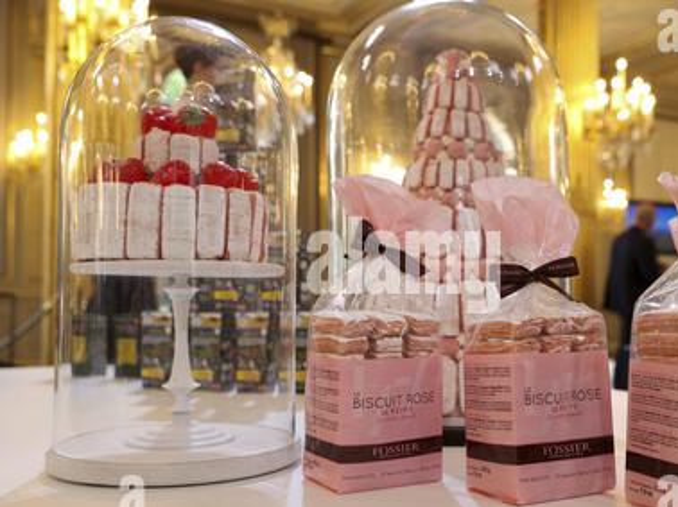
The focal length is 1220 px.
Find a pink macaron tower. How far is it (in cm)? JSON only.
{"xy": [451, 180], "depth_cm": 113.6}
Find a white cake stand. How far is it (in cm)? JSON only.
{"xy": [182, 432], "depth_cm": 102.9}
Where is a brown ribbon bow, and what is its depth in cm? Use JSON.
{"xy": [535, 276], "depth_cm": 88.3}
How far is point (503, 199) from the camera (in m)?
0.888
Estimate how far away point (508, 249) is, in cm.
89.7
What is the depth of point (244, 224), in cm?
103.6
